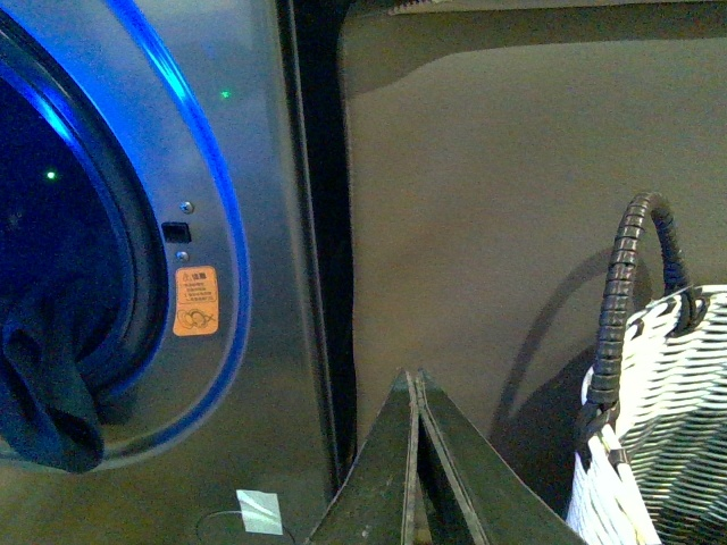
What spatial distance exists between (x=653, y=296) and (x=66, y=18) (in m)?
0.409

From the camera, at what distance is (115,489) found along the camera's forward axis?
64 millimetres

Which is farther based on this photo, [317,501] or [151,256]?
[317,501]

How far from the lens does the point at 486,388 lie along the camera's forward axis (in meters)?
0.384

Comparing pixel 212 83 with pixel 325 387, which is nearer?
pixel 212 83

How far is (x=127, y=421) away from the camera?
42.1 centimetres

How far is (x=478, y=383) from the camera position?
381mm

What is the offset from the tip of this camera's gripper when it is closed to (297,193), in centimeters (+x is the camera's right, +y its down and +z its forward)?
(-5.1, -7.7, 19.0)

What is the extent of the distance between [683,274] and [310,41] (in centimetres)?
26.7

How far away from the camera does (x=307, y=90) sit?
0.272 m

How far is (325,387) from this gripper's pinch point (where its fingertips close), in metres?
0.298

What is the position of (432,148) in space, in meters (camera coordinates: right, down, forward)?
(0.043, -0.081, 0.282)

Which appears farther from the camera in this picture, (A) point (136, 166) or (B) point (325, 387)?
(B) point (325, 387)

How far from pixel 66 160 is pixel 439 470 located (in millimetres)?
326

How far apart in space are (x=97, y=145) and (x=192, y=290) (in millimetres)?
114

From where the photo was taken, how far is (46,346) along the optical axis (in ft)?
1.175

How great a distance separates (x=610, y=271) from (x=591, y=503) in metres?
0.104

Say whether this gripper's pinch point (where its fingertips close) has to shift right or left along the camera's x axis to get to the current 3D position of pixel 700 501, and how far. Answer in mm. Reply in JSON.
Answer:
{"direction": "right", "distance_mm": 46}

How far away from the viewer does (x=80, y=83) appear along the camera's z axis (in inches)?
10.32

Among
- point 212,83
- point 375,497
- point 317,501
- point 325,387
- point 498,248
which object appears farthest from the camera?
point 317,501

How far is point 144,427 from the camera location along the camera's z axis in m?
0.423

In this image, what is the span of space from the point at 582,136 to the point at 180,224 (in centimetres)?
26.3

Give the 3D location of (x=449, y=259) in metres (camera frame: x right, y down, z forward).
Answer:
(0.061, -0.013, 0.322)

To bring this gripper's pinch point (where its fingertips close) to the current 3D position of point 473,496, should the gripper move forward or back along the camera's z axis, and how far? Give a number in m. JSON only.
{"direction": "back", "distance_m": 0.037}

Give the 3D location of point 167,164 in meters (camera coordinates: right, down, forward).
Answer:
(-0.124, -0.072, 0.285)

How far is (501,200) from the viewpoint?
11.64 inches

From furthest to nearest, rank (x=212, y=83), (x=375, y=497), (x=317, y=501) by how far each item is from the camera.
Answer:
(x=317, y=501)
(x=212, y=83)
(x=375, y=497)
